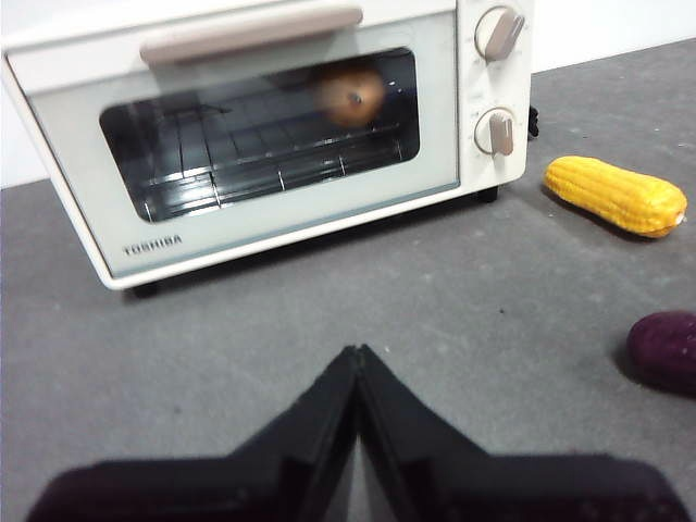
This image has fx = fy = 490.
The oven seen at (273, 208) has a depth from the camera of 38.6 cm.
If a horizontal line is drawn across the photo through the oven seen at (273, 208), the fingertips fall below it.
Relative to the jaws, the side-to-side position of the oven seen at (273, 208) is 6.6 cm left.
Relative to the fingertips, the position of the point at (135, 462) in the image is lower.
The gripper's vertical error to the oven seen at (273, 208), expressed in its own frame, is 2.5 cm down.
